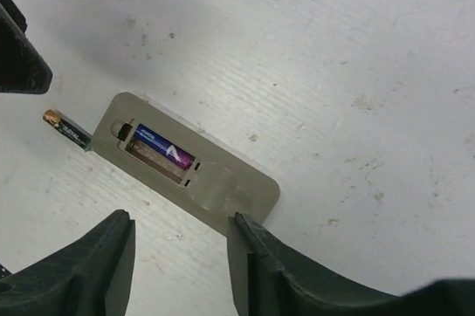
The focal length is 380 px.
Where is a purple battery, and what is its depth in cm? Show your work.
Position in the image: (145, 134)
Edge pixels: (136, 129), (190, 164)
Size in pixels = √((190 − 136)² + (164 − 129)²) = 64 px
True size ≈ 4.4 cm
Depth = focal length × true size ÷ size in pixels = 380 × 4.4 ÷ 64 = 26.1 cm
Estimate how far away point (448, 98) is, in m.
0.240
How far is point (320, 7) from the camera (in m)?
0.253
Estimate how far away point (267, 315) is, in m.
0.089
